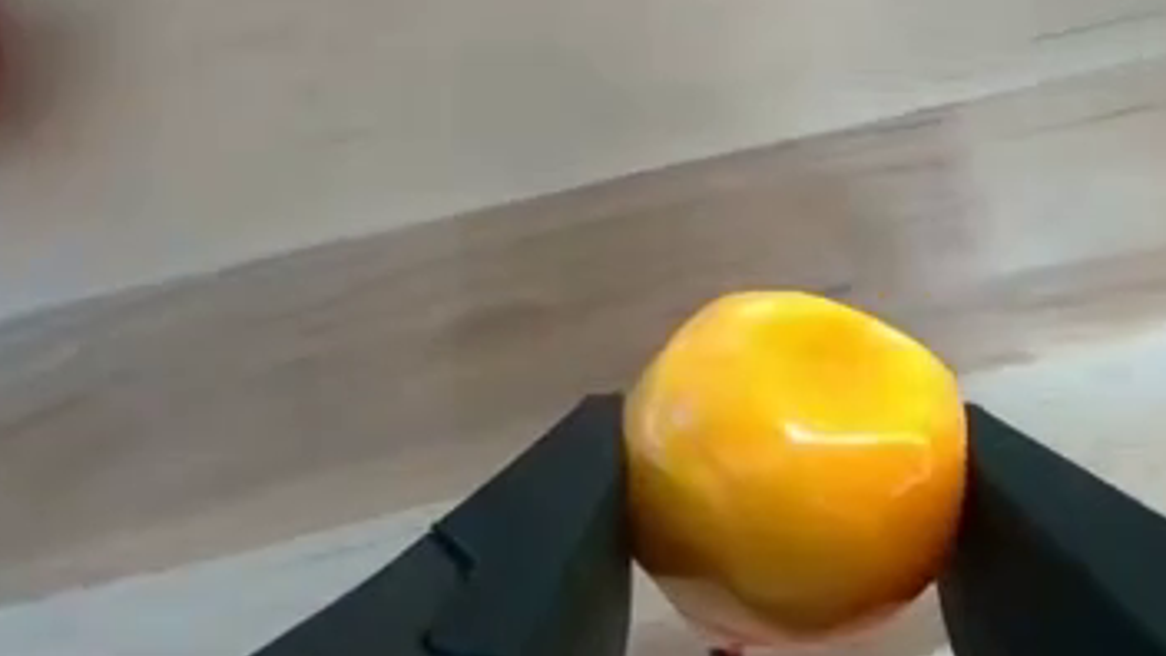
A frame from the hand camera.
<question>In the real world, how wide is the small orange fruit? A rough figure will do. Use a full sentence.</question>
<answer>Side to side, the width of the small orange fruit is about 30 mm.</answer>
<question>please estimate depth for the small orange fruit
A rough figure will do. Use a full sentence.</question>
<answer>The small orange fruit has a depth from the camera of 80 mm.</answer>
